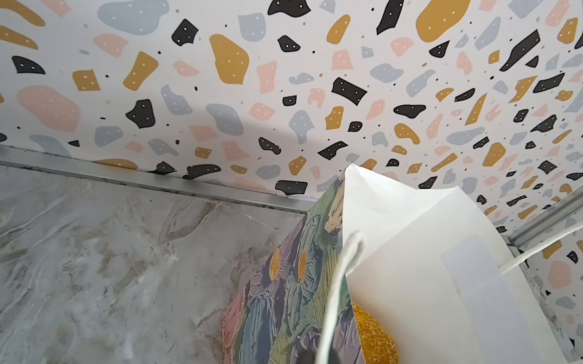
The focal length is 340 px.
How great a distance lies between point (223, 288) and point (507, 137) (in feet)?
1.735

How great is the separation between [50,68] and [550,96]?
26.84 inches

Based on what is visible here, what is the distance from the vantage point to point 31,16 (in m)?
0.326

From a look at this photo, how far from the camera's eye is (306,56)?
39.9 cm

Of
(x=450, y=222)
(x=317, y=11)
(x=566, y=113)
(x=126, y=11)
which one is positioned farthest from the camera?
(x=566, y=113)

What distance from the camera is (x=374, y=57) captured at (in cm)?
41.3

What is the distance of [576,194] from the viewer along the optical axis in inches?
28.90

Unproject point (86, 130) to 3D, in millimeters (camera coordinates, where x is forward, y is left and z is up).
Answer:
(430, 248, 60)

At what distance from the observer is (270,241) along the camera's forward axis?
0.491 m

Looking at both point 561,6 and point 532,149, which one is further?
point 532,149

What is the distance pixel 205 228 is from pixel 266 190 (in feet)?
0.468

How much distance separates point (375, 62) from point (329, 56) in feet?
0.209

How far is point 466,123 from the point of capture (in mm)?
526

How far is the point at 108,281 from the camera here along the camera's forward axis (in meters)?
0.371

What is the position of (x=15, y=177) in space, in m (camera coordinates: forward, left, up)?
(0.396, 0.304, 0.006)

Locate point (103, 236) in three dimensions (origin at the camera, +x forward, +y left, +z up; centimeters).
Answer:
(39.8, 21.2, -5.7)

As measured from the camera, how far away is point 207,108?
0.433 m

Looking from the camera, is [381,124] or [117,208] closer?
[117,208]

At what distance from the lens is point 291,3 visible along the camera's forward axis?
1.149ft

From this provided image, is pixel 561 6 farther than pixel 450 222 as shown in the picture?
Yes

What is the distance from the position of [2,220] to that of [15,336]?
11.5cm

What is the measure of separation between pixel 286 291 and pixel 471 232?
15.4cm

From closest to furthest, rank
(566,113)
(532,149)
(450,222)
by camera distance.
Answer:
(450,222) → (566,113) → (532,149)
